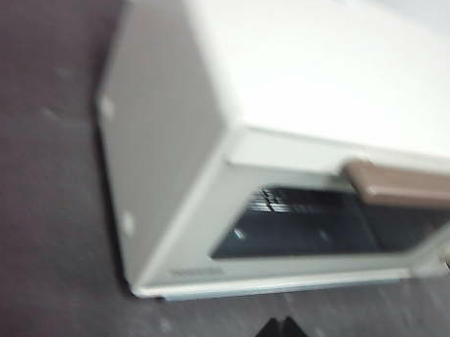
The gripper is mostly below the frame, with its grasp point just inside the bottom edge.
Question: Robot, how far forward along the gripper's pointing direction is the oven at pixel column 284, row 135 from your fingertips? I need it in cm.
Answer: 12.1

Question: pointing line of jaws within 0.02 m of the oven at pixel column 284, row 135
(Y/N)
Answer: N

